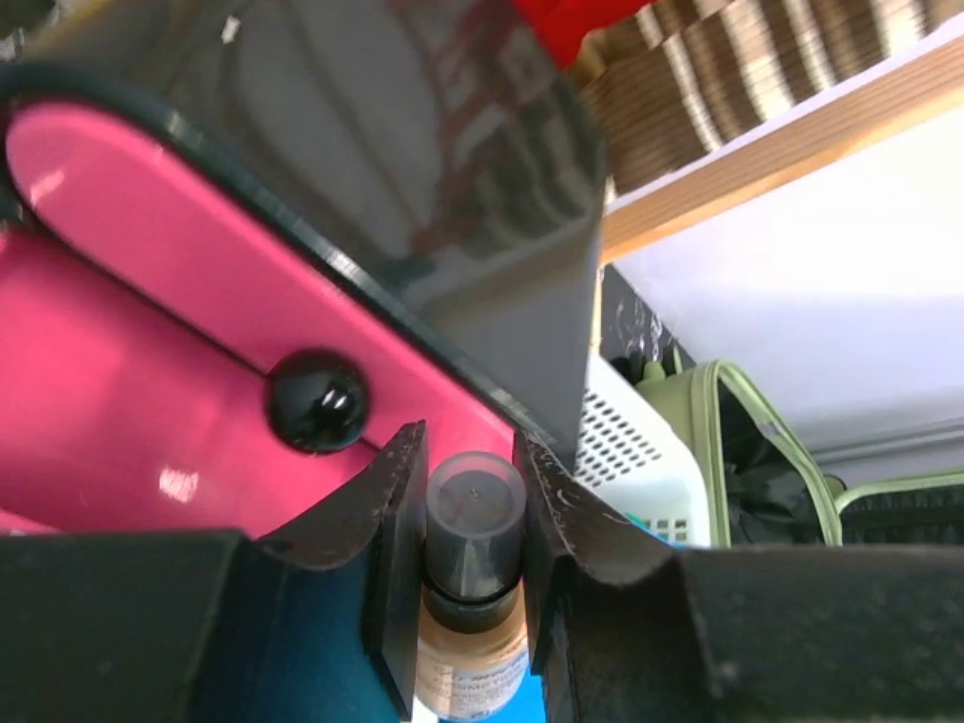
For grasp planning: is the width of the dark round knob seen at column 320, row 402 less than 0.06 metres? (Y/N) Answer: Y
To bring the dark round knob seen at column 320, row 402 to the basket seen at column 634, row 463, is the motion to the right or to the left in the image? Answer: Right
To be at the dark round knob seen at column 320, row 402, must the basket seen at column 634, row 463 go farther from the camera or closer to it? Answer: Closer
